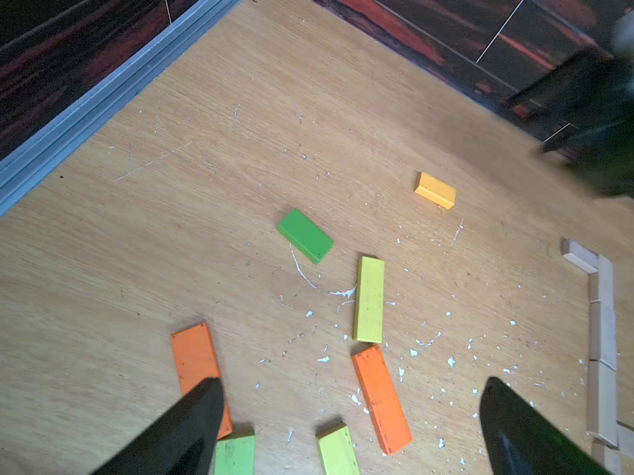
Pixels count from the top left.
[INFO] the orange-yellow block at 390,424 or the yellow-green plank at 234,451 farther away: orange-yellow block
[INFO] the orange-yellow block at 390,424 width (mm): 32
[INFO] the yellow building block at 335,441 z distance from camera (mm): 239
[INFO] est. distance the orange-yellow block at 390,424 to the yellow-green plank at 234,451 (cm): 14
